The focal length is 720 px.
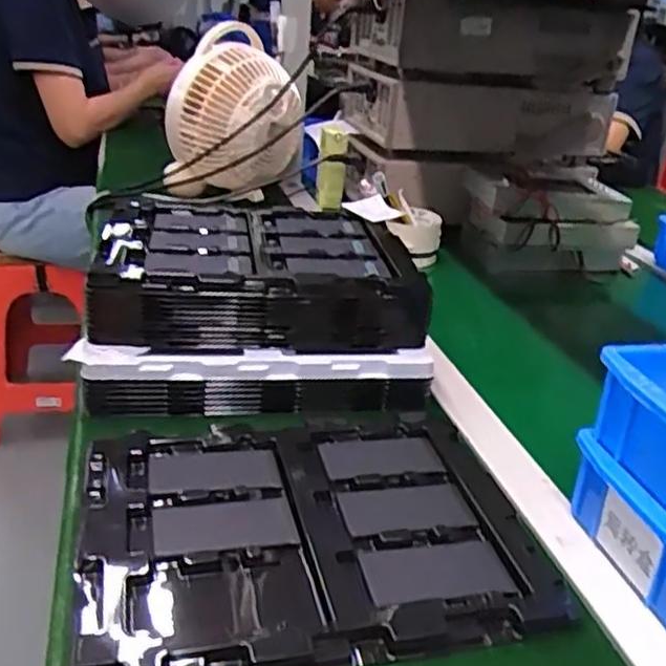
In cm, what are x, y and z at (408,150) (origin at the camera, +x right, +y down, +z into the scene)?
(10.7, -25.8, 102.4)

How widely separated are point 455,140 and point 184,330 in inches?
24.84

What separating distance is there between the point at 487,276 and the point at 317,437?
49.9cm

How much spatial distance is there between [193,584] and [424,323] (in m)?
0.293

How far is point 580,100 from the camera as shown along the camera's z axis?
1.037 meters

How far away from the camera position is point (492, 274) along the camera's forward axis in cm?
96.9

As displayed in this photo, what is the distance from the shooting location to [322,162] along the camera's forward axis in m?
1.102

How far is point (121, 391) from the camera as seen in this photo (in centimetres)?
56.1

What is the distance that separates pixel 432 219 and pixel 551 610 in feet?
2.075

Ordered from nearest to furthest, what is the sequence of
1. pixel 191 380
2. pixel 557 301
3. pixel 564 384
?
pixel 191 380, pixel 564 384, pixel 557 301

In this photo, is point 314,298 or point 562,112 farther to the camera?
point 562,112

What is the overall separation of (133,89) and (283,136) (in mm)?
541

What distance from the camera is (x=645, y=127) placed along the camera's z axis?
1.813 metres

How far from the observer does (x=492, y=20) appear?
930 mm

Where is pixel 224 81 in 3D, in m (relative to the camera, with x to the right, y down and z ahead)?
(-0.153, -0.356, 1.026)

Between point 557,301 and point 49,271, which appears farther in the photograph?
point 49,271

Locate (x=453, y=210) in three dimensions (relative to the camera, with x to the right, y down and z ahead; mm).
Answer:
(185, -189, 1111)

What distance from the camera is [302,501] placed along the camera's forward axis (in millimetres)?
482

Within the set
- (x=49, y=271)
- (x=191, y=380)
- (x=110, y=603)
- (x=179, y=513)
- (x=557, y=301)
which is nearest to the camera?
(x=110, y=603)

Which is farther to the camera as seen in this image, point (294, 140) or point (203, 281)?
point (294, 140)

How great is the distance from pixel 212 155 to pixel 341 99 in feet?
0.756

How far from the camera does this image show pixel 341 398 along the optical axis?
0.597m

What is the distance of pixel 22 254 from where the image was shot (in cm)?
158.1
